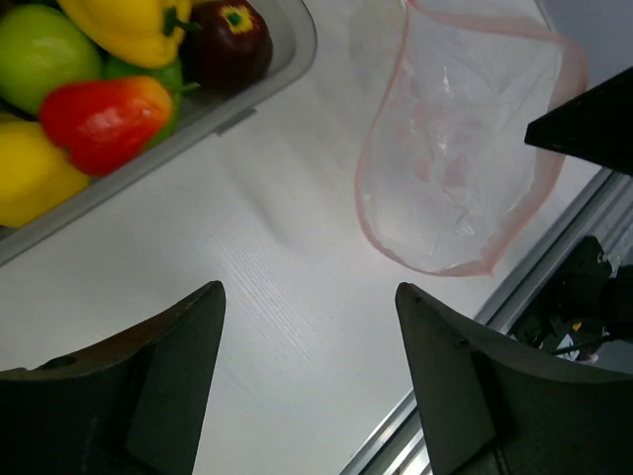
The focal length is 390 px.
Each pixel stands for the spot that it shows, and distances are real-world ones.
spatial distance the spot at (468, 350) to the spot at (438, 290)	388 millimetres.
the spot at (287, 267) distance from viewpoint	382 millimetres.
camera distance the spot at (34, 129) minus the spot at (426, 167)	-194 millimetres.
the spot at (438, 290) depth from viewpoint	452 millimetres.
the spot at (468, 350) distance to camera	82 millimetres.
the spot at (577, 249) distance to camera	537 millimetres.
